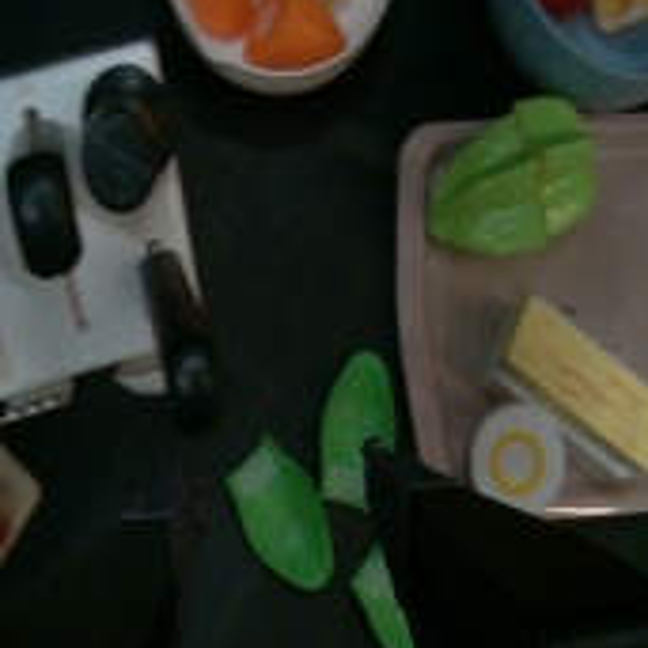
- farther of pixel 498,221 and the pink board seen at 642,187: The pink board seen at 642,187
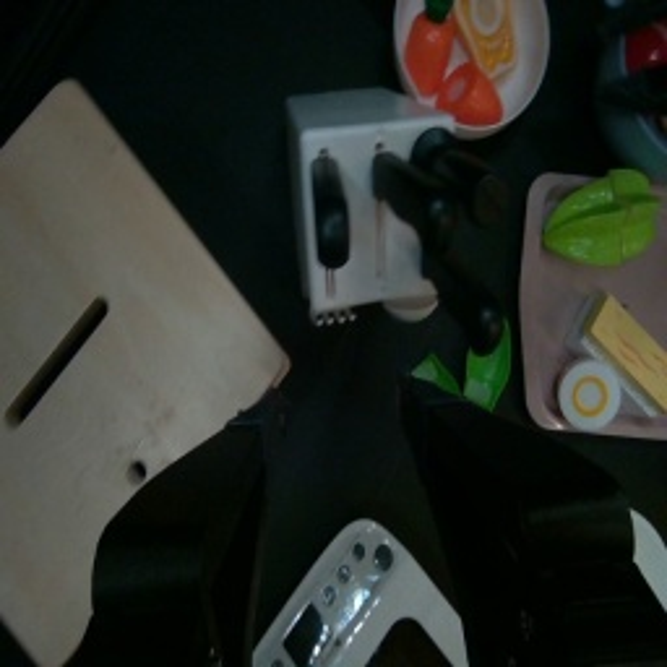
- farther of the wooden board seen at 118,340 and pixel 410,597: Pixel 410,597
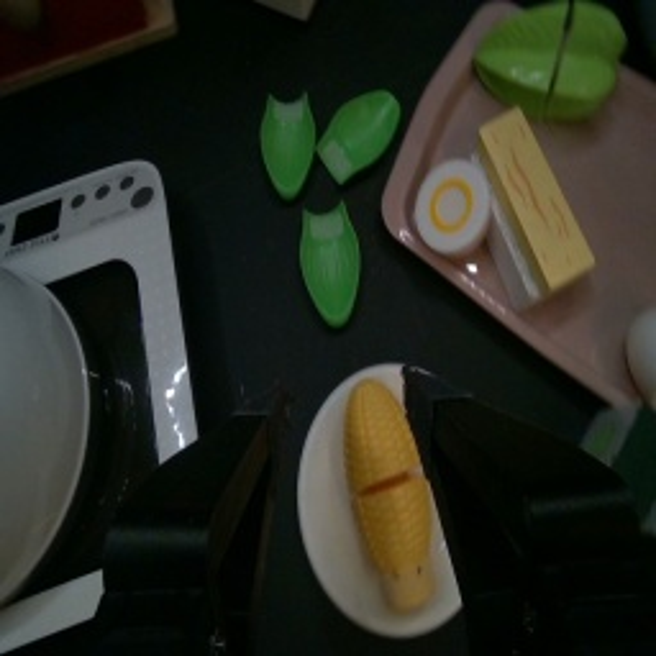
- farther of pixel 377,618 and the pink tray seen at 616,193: The pink tray seen at 616,193
